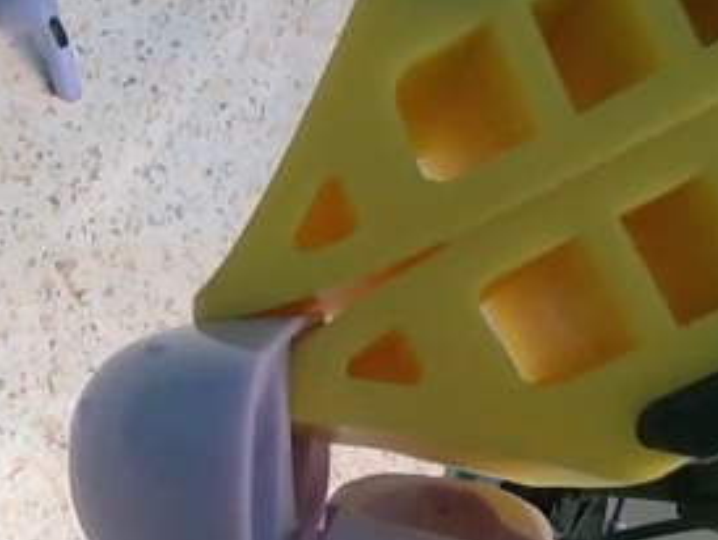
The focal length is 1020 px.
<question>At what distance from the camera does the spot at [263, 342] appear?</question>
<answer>Somewhere near 3.1 inches.</answer>
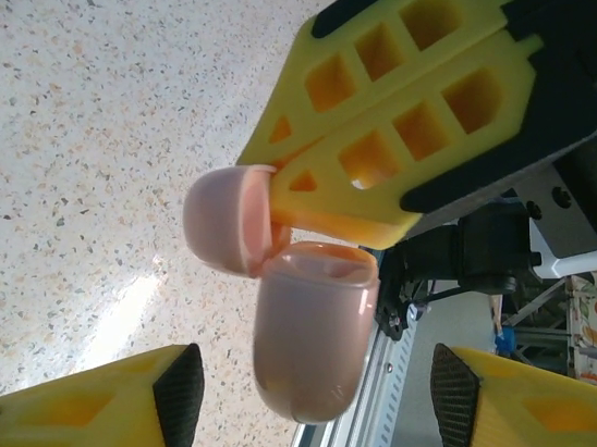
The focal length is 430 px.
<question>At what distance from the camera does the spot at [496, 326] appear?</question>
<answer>Somewhere near 35.2 inches.</answer>
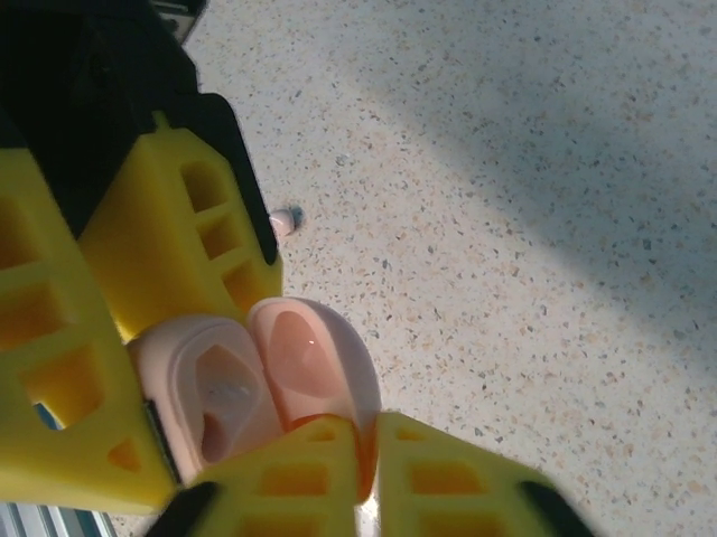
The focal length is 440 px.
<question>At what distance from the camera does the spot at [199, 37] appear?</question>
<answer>Somewhere near 13.6 inches.</answer>
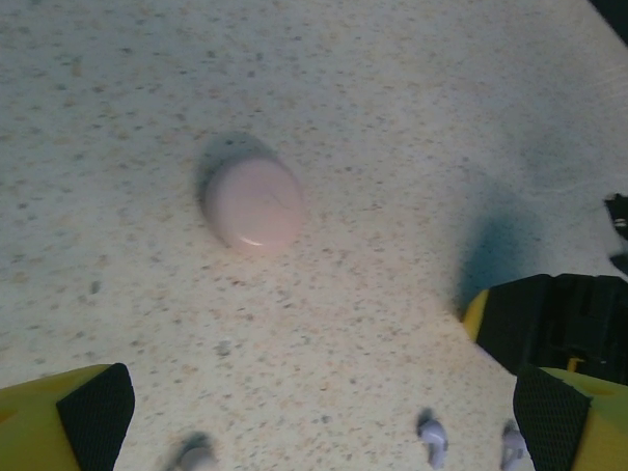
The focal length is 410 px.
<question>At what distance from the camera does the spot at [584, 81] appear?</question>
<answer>Somewhere near 16.2 inches.</answer>
